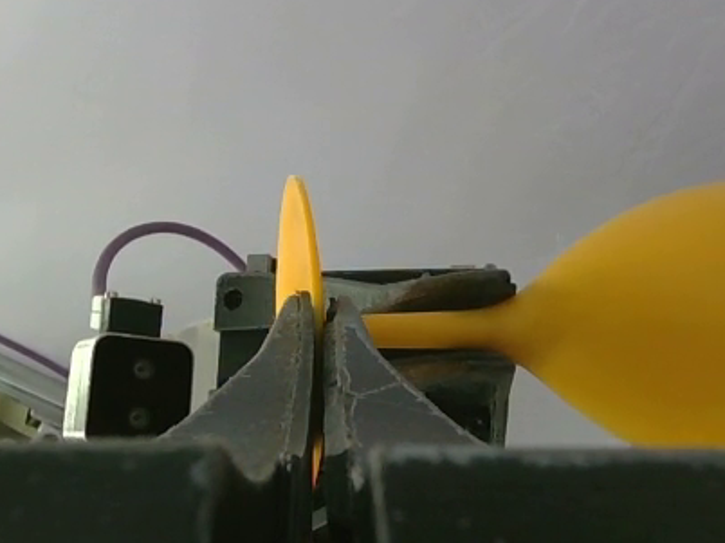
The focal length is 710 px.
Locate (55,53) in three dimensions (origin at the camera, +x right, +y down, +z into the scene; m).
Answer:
(-0.265, -0.188, 0.584)

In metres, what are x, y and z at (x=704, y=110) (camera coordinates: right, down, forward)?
(0.263, -0.124, 0.546)

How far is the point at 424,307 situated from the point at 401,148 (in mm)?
432

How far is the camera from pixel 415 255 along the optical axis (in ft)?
2.157

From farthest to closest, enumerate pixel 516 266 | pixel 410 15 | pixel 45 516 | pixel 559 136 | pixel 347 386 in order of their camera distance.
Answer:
pixel 516 266
pixel 559 136
pixel 410 15
pixel 347 386
pixel 45 516

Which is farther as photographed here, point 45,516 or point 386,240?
point 386,240

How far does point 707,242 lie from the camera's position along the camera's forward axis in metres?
0.163

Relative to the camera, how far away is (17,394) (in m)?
0.747

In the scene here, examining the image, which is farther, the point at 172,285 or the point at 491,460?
the point at 172,285

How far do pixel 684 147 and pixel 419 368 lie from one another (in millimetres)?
476

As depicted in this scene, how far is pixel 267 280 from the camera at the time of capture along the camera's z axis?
0.247 metres

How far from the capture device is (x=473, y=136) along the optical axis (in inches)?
22.95

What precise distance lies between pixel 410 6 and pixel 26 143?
378 millimetres

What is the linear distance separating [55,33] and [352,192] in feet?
0.946

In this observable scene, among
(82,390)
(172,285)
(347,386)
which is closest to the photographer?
(347,386)

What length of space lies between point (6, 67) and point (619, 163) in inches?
20.99

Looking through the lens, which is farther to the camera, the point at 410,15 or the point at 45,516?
the point at 410,15

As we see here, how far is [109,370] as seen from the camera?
0.256 m

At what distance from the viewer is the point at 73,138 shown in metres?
0.630

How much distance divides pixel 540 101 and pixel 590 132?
49mm

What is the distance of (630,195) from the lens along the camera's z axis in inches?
23.44

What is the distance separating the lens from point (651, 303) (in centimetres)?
16.1

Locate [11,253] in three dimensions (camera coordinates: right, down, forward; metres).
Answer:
(-0.368, -0.019, 0.718)
